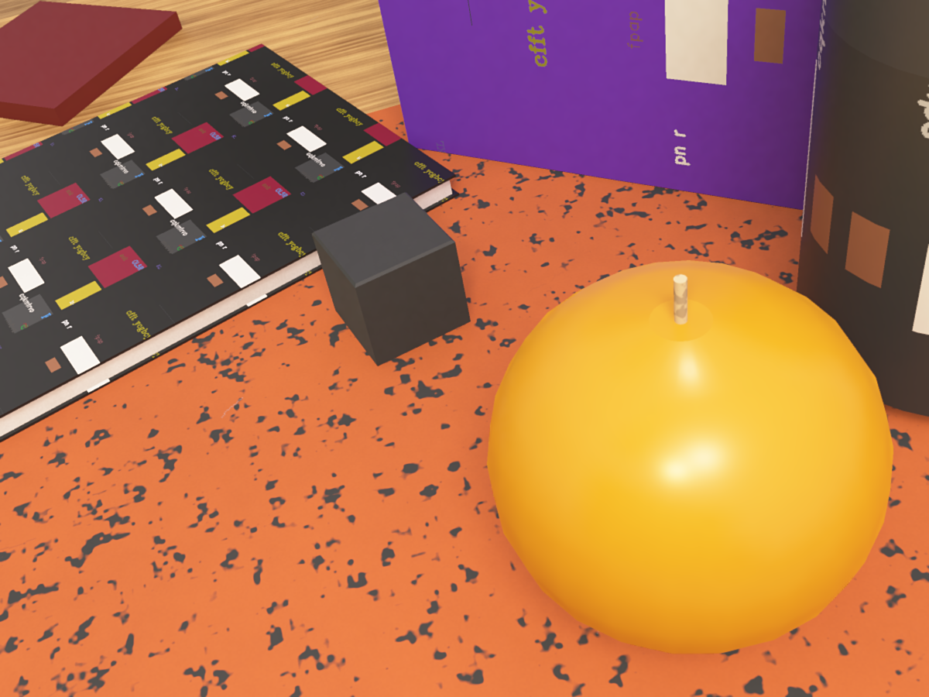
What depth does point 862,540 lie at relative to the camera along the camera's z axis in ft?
0.65

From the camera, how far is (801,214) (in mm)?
341

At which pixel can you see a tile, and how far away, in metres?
(73,56), 0.493 metres

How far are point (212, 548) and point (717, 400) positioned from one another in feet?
0.49

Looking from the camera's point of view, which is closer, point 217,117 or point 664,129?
point 664,129

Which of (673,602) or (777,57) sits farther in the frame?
(777,57)

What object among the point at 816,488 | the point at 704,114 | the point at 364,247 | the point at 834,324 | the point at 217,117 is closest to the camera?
the point at 816,488

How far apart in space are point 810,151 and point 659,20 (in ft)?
0.27

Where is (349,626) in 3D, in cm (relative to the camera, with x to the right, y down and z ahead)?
(-2.8, 6.7, 25.3)

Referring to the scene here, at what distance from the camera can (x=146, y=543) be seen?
282mm

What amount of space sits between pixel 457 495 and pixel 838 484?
112mm

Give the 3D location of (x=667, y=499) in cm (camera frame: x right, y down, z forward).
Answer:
(3.6, 2.7, 18.7)

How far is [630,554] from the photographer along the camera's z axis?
0.19 metres

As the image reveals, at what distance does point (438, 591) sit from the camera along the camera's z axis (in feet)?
0.84

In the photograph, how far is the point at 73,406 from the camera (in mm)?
326

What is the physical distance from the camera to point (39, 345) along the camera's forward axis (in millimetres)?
336

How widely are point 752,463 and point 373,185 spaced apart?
0.725ft

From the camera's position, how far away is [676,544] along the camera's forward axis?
18.8 cm
